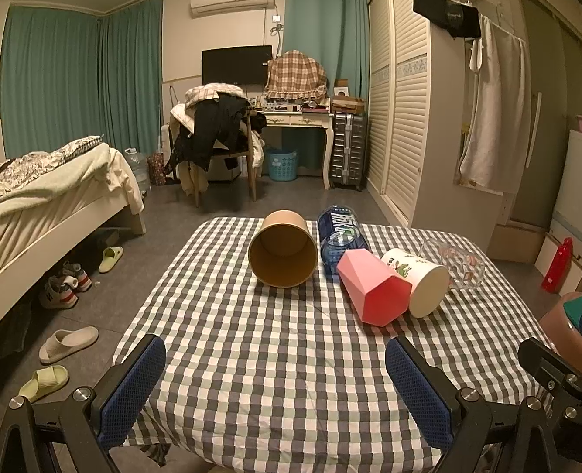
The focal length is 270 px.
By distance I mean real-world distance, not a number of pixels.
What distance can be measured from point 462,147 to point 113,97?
374.6 centimetres

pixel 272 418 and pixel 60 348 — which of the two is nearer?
pixel 272 418

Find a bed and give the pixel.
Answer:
(1, 207)

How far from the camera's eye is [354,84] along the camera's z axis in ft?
7.804

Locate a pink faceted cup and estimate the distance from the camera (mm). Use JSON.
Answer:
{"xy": [372, 288], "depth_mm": 266}

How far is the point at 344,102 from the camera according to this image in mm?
2200

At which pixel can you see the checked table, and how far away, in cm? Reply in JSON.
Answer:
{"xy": [285, 377], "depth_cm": 22.1}

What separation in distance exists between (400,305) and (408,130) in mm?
1585

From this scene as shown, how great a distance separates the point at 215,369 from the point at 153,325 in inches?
4.00

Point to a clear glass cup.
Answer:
[455,264]

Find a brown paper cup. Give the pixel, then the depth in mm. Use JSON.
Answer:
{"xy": [283, 248], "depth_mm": 402}

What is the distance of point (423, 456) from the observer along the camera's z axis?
0.147m

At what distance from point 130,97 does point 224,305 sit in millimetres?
3523

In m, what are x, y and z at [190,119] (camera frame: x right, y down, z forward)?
(-0.643, -0.783, 1.568)

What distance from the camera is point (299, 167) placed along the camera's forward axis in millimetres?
2749

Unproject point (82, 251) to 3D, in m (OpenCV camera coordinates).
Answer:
(-1.337, 0.062, 1.350)

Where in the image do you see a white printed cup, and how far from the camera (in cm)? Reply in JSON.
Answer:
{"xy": [418, 279], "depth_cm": 27.8}

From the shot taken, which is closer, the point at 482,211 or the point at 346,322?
the point at 346,322

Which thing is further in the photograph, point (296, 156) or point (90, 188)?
point (296, 156)

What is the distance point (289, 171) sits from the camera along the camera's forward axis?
8.608 ft

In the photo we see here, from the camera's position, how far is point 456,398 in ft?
0.195

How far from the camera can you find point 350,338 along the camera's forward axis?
0.874ft

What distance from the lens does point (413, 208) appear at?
53.26 inches
